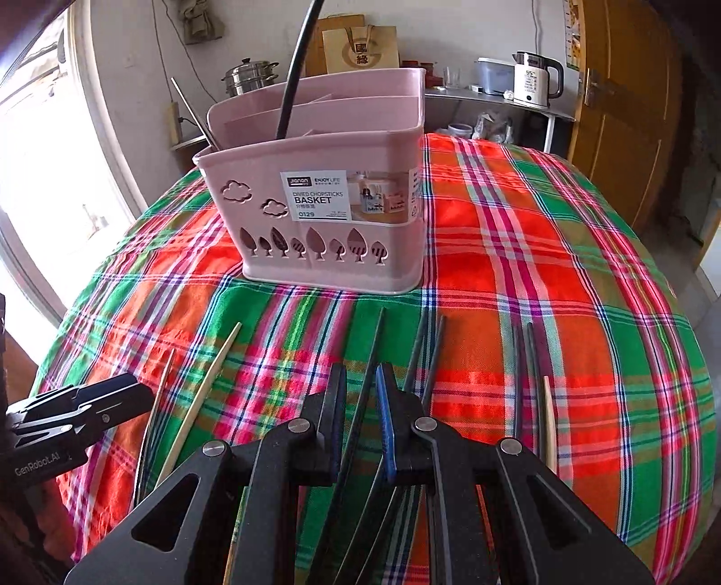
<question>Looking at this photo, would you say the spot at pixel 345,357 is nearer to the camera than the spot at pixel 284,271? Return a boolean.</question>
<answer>True</answer>
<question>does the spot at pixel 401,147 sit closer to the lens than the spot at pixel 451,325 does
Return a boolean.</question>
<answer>True</answer>
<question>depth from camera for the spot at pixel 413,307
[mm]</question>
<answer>177 millimeters</answer>
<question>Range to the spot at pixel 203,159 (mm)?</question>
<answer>138 millimeters</answer>
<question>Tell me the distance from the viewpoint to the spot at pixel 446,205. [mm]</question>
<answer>253 millimeters</answer>
